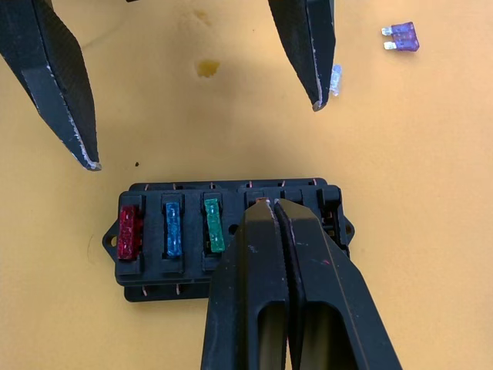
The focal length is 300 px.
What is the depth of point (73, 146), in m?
0.09
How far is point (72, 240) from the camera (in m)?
0.14
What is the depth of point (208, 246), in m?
0.12
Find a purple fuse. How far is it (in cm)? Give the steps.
Pixel: (403, 35)
Opposite edges: (383, 42), (416, 36)
Apparent size = sqrt((416 - 383)^2 + (42 - 36)^2) = 34 px
Physical size: about 1.9 cm
Depth = focal length * physical size / apparent size = 300 * 1.9 / 34 = 16.8 cm
